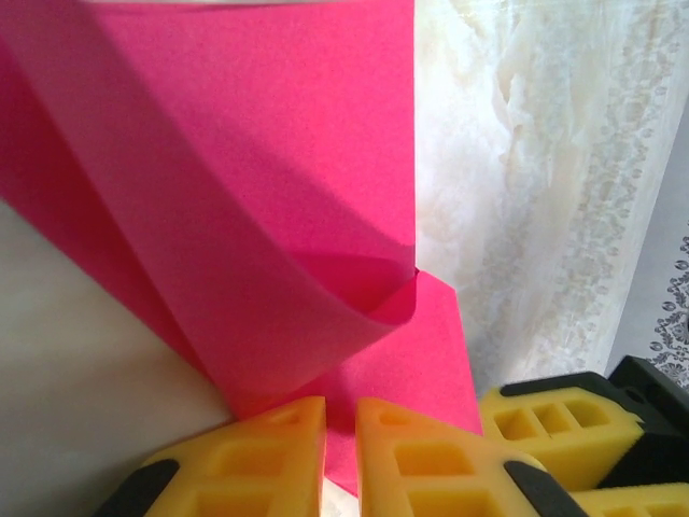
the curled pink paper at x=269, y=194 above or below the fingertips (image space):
above
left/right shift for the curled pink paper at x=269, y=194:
left by 1.1cm
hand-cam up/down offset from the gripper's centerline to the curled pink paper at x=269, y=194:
up by 5.3cm
